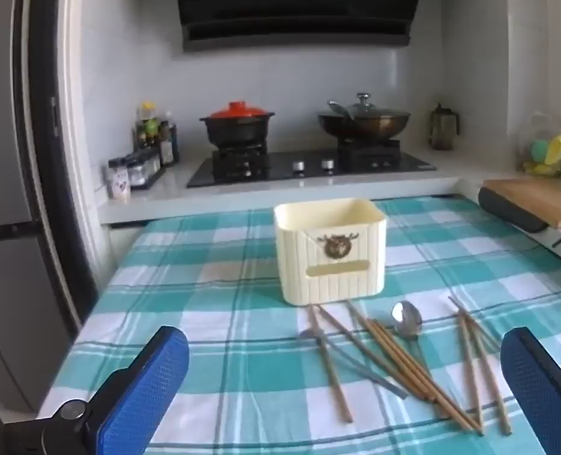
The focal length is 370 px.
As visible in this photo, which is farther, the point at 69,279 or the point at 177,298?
the point at 69,279

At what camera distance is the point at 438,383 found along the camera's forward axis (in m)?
0.372

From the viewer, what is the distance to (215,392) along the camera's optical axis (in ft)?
1.313

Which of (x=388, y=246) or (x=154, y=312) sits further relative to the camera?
(x=388, y=246)

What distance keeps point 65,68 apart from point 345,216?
755mm

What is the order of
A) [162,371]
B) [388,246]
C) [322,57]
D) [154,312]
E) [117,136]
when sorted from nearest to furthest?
[162,371] → [154,312] → [388,246] → [117,136] → [322,57]

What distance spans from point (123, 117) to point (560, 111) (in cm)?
147.9

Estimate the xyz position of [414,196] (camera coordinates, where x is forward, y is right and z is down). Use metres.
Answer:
(0.980, 0.370, -0.086)

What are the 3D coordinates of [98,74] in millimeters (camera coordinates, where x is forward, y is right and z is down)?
(928, -551, -437)

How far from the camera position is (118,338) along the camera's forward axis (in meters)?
0.503

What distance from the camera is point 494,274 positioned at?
0.571 meters

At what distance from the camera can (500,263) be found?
0.606 m

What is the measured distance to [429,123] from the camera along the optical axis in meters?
1.477

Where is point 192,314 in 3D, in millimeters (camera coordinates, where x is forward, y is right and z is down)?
(558, -139, 134)

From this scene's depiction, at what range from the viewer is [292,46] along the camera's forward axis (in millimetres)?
1354

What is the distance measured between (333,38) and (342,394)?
1.272 metres

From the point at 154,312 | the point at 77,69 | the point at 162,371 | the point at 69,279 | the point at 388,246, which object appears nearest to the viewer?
the point at 162,371

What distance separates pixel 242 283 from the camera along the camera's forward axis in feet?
2.092

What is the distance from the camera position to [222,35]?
4.056ft

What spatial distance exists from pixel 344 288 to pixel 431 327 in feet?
0.474

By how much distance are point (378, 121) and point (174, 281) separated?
0.775 meters

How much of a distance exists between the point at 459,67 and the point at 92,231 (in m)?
1.404

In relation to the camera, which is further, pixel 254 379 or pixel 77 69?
pixel 77 69
